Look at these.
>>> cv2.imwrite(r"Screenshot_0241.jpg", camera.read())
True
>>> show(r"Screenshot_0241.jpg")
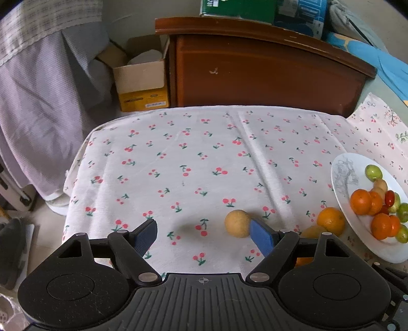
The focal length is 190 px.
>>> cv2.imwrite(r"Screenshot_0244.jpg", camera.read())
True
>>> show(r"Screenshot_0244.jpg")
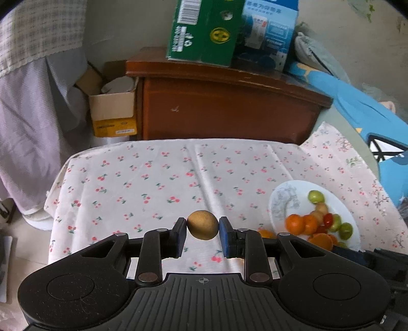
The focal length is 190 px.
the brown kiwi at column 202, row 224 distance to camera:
14.1 cm
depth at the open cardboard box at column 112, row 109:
43.6 cm
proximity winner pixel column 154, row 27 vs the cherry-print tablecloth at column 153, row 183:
the cherry-print tablecloth at column 153, row 183
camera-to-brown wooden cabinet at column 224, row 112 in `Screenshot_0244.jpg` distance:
38.7 cm
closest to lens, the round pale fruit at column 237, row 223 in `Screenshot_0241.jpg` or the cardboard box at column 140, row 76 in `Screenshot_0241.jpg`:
the round pale fruit
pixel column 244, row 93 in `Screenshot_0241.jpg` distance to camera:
32.8 cm
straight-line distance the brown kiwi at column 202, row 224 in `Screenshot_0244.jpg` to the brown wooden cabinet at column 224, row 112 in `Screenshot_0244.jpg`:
30.3 cm
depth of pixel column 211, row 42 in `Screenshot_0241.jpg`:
25.1 cm
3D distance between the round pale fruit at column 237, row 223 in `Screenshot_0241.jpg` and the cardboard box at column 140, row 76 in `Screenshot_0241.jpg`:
39.8 cm
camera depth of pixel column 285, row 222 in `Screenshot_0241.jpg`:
18.6 cm
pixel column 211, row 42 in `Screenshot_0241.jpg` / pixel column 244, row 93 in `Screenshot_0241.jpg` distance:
11.5 cm
